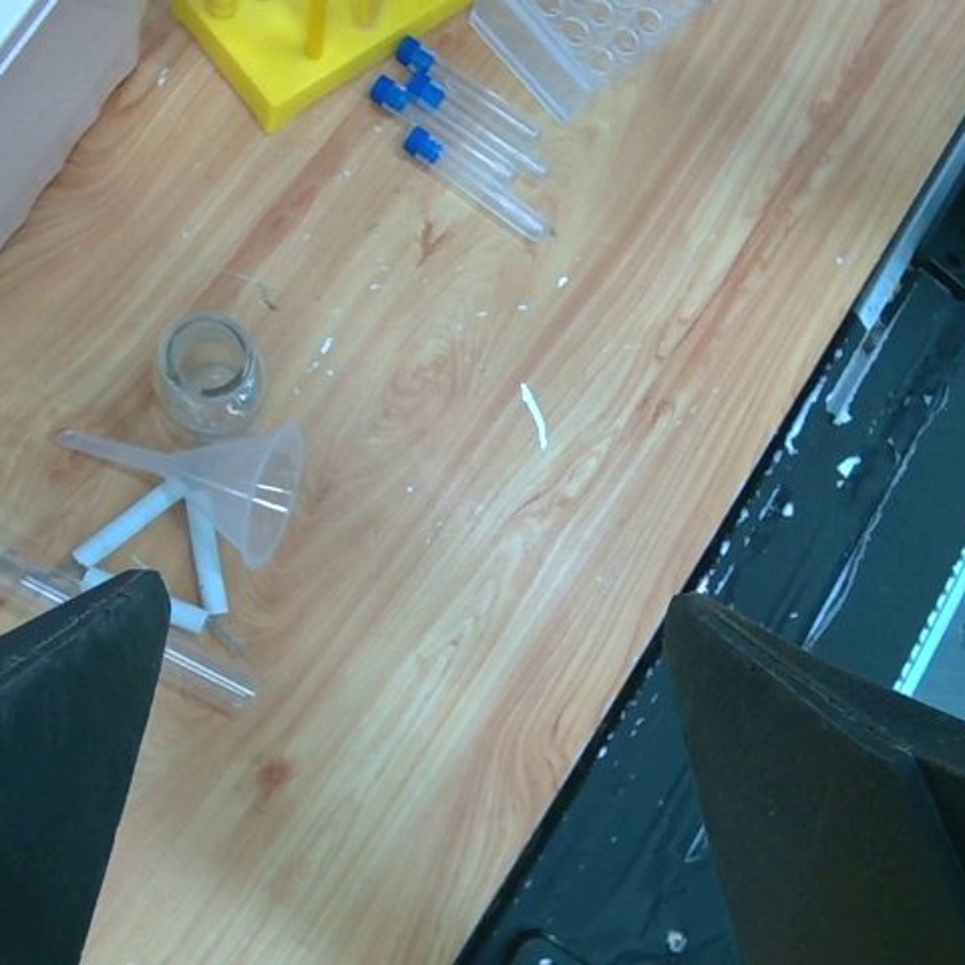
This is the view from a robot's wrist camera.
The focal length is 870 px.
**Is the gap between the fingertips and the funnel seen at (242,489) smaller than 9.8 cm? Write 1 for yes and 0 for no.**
0

